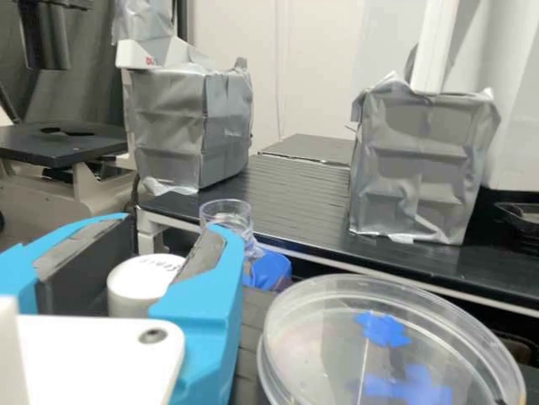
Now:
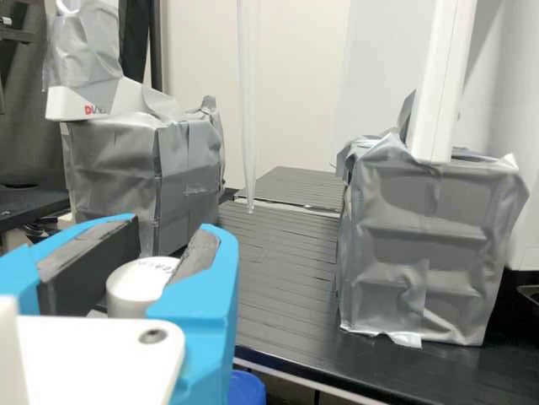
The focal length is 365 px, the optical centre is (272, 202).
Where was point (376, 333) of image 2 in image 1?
[377, 233]
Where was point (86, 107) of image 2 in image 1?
[147, 58]
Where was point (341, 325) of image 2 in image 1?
[350, 229]
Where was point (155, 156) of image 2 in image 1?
[203, 99]
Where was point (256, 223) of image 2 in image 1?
[279, 170]
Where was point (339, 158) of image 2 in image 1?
[354, 104]
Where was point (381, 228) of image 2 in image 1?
[385, 148]
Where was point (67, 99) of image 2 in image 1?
[134, 50]
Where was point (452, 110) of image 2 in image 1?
[443, 52]
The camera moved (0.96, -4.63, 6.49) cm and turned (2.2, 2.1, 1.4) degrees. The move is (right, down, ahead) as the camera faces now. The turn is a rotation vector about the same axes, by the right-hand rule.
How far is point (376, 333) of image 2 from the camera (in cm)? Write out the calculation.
Same point in image 1: (377, 233)
Lens distortion: small
With the camera's turn undone = (377, 233) rotated by (-2.2, -2.1, -1.4) degrees = (364, 244)
Shift in y = 244 - 333 = -89 px
Pixels from centre = 244 - 202 = 42 px
Depth = (focal length · move down - pixels from centre · move ahead) / shift = (365 · (-4.63) - 42 · 6.49) / (-89) = (-1689.95 - 272.58) / (-89) = -1962.53 / (-89) = 22.1 cm
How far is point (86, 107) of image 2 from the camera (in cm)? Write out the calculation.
Same point in image 1: (147, 58)
Lens distortion: small
With the camera's turn undone = (147, 58) rotated by (-2.2, -2.1, -1.4) degrees = (130, 75)
Shift in x = 130 - 86 = 44 px
Pixels from centre = 130 - 272 = -142 px
Depth = (focal length · move right - pixels from centre · move ahead) / shift = (365 · 0.96 - (-142) · 6.49) / 44 = (350.4 - (-921.58)) / 44 = 1271.98 / 44 = 28.9 cm
